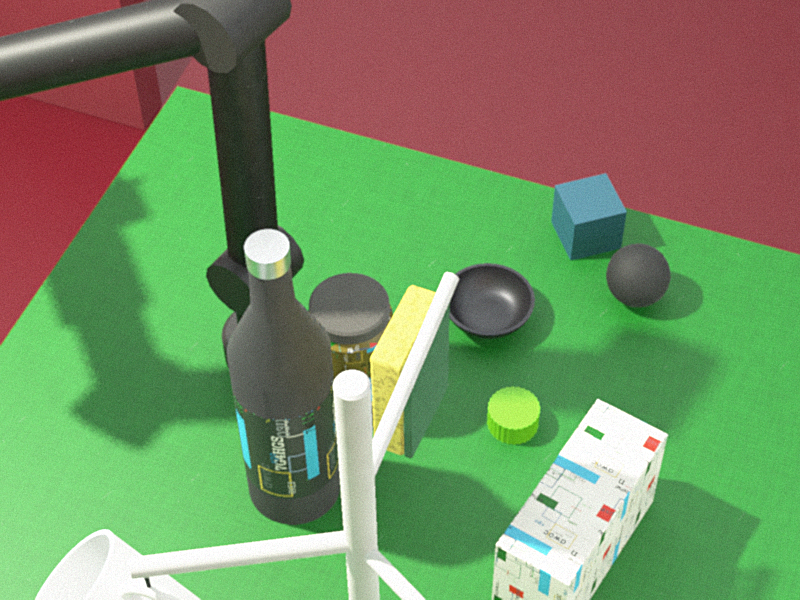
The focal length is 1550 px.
Check if the ball seen at x=638, y=275 is closer to camera than the sponge seen at x=395, y=363.
(A) No
(B) Yes
Answer: A
Where along the depth axis is the point at x=302, y=479, counting from the camera?
(A) 4.73 meters
(B) 3.00 meters
(C) 1.21 meters
(D) 1.90 meters
Answer: C
depth of the bottle seen at x=283, y=392
(A) 4.59 meters
(B) 1.11 meters
(C) 9.33 meters
(D) 2.26 meters
Answer: B
Is the bowl seen at x=491, y=301 in excess of 0.7 meters from the lens?
(A) Yes
(B) No
Answer: A
